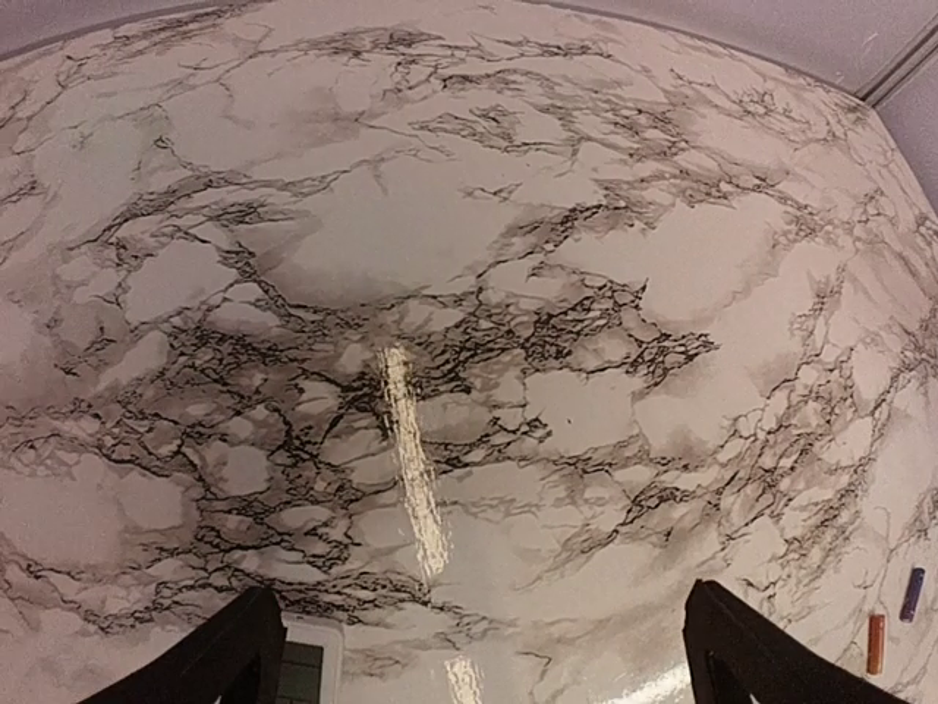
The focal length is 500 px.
I need to move sideways to line up with the orange battery at (877, 622), and the move is 27.1 cm right.
Counting only the direction the gripper points, the orange battery at (877, 622) is ahead of the jaw tips by 7.5 cm.
